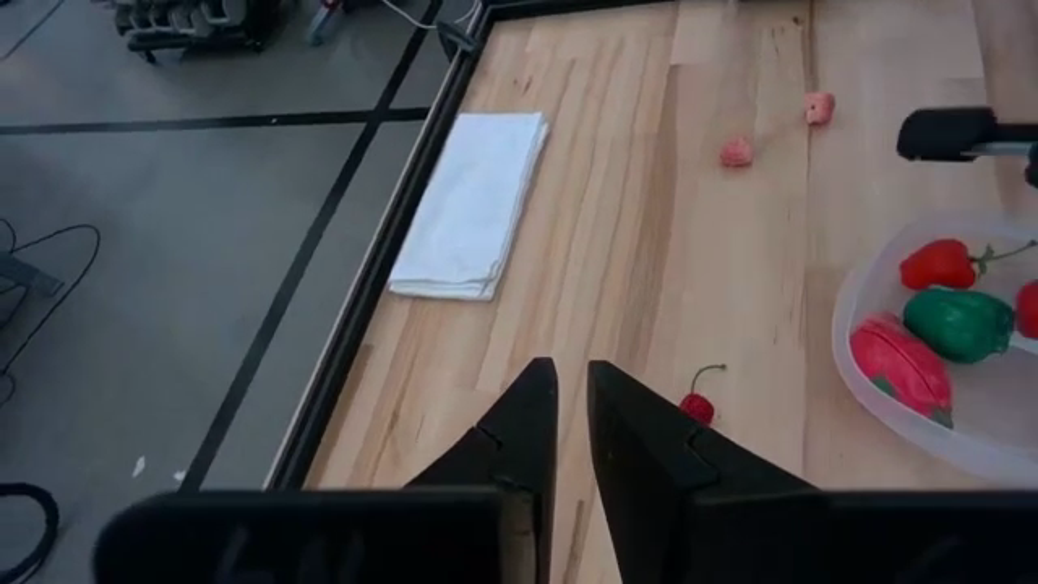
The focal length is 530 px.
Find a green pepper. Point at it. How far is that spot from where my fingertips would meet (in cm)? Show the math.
Where the fingertips would meet: pixel (571, 389), depth: about 11.0 cm
Green pepper: pixel (960, 318), depth: about 33.0 cm
Ahead = object depth - fingertip depth = 33.0 - 11.0 = 22.0 cm
Right of the fingertips: about 26.9 cm
Down from the fingertips: about -0.5 cm
Total distance = sqrt(ahead^2 + right^2 + down^2) = sqrt(22.0^2 + 26.9^2 + (-0.5)^2) = 34.8 cm
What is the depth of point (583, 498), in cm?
38.8
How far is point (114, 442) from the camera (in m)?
1.73
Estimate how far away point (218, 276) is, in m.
2.01
